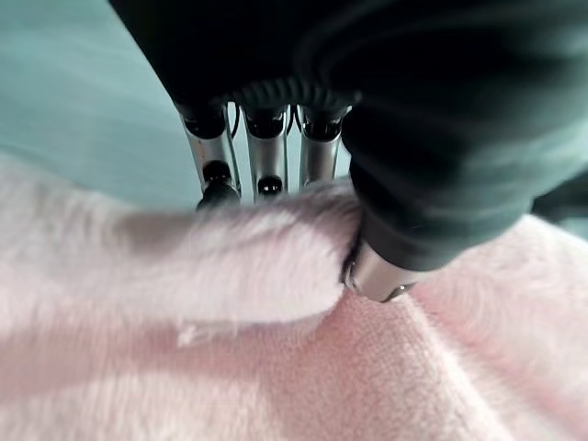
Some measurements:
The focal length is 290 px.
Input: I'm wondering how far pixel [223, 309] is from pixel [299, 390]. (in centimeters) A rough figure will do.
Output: 5
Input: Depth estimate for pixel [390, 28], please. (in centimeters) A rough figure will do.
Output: 5
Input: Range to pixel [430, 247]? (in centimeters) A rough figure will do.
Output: 8
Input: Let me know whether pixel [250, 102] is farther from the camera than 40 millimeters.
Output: yes
